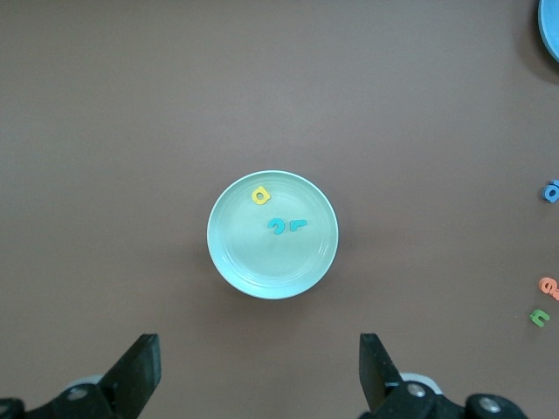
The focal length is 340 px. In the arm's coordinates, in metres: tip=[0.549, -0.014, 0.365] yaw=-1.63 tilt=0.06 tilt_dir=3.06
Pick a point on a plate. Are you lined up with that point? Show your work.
Plate: pixel (272, 224)
Spot straight below the gripper: (275, 218)
Offset right in the picture ≈ -0.004 m
Offset up in the picture ≈ -0.010 m
Picture right, in the arm's axes = (cos(yaw), sin(yaw)) = (cos(-1.63), sin(-1.63)) = (-0.059, -0.998)
Picture up, in the arm's axes = (-sin(yaw), cos(yaw)) = (0.998, -0.059)
Move = offset right · picture right + offset up · picture up = -0.004 · (-0.059, -0.998) + (-0.010) · (0.998, -0.059) = (-0.010, 0.005) m
New position = tip + move = (0.549, -0.014) + (-0.010, 0.005) = (0.539, -0.009) m
Length of the move = √((-0.010)² + 0.005²) = 0.011 m
Lined up (within 0.02 m)? 0.011 < 0.02, so yes
